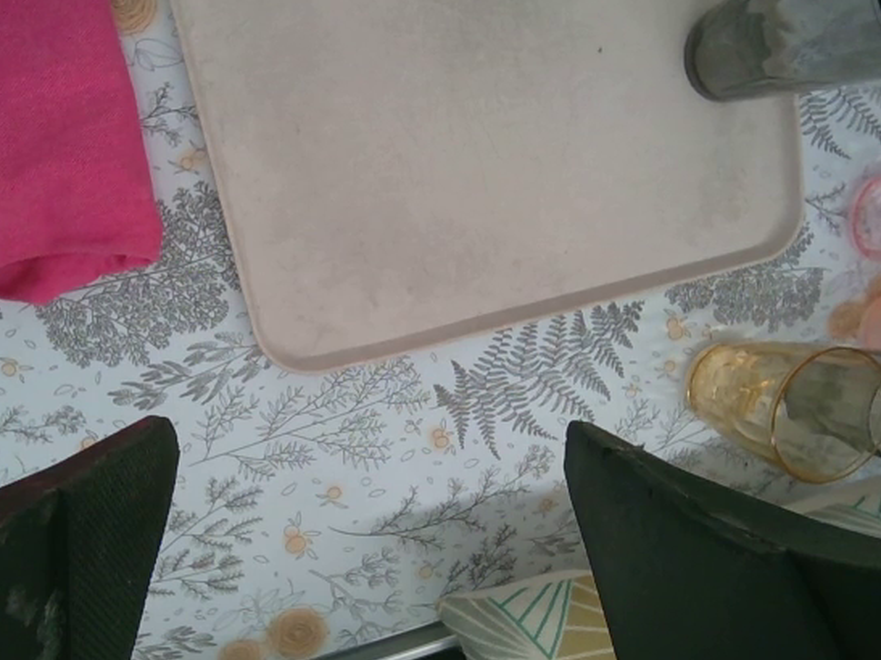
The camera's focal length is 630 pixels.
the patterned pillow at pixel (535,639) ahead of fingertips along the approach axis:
2.4 cm.
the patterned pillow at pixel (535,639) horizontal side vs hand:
Right.
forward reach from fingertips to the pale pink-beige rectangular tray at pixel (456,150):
26.4 cm.
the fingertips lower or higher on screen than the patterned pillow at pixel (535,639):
Higher.
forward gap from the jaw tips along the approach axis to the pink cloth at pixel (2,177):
17.7 cm.
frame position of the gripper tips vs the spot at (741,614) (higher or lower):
Higher.
